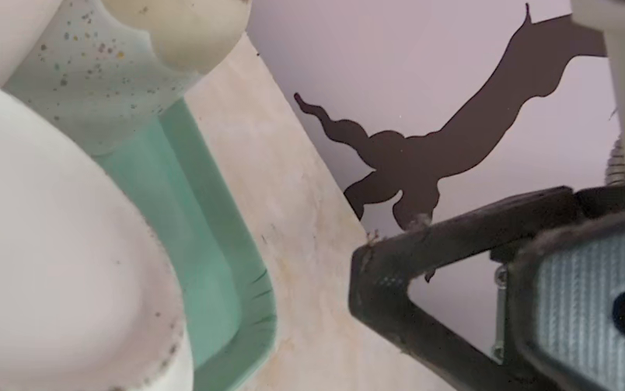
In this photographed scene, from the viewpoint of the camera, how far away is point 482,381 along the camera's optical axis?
146 millimetres

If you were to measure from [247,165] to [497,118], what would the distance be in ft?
1.009

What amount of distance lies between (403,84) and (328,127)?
93mm

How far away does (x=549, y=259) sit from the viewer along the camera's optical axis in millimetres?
95

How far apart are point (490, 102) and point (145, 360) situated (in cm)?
56.9

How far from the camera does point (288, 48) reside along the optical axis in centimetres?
61.5

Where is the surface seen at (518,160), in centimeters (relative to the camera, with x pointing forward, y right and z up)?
(60.0, 20.7, 3.3)

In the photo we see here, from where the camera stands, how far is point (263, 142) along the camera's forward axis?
1.485 ft

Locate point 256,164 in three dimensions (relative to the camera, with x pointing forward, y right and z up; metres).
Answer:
(0.415, -0.047, 0.023)

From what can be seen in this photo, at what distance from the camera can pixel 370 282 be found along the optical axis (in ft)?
0.437

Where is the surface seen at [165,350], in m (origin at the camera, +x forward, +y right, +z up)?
(0.074, -0.022, -0.021)

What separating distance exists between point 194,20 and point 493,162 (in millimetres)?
473

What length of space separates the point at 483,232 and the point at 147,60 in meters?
0.131

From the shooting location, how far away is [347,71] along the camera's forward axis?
2.000 feet

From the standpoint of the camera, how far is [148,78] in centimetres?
20.3

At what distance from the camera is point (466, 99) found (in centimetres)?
59.4

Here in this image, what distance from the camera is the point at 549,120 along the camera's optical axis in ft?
1.912
